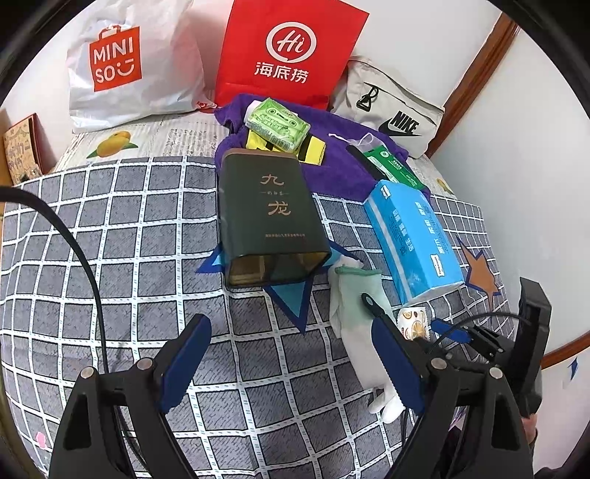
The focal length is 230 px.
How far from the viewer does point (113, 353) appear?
0.129 meters

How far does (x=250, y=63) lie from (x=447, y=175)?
73.9cm

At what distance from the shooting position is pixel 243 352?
0.170 metres

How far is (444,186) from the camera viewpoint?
1.665 ft

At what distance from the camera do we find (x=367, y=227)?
296 millimetres

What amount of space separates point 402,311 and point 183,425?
0.810ft

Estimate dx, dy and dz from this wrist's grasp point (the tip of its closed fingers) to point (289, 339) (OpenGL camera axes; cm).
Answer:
(-0.1, -3.7, -5.6)

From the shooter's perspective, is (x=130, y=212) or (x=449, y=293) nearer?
(x=130, y=212)

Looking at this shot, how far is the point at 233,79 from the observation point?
0.310 m

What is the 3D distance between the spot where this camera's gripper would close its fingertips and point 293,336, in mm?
69

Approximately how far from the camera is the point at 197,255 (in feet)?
0.651

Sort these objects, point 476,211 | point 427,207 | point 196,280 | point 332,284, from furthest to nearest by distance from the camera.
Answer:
point 476,211 > point 427,207 > point 332,284 > point 196,280

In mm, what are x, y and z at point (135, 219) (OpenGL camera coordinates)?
(-161, 37, -191)

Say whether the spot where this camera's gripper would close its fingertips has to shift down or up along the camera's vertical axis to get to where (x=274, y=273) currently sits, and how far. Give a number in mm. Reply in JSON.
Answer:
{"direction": "up", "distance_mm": 21}

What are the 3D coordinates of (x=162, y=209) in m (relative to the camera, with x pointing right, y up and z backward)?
(-0.134, 0.049, -0.206)

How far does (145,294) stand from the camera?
0.541ft

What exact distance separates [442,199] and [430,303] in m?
0.278

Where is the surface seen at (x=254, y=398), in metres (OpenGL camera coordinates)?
(-0.028, -0.109, -0.148)

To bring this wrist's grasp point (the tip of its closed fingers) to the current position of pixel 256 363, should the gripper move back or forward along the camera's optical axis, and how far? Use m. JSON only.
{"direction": "forward", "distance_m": 0.038}

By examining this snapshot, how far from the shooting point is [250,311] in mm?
192

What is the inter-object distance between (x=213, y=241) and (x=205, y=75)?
360mm

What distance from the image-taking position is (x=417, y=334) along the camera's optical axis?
0.219 metres

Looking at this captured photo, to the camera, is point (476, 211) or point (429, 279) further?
point (476, 211)

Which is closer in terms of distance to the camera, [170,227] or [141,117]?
[170,227]

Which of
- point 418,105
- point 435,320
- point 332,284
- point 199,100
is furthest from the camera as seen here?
point 418,105

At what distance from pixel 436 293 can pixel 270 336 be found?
0.687 ft

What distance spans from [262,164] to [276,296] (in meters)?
0.125
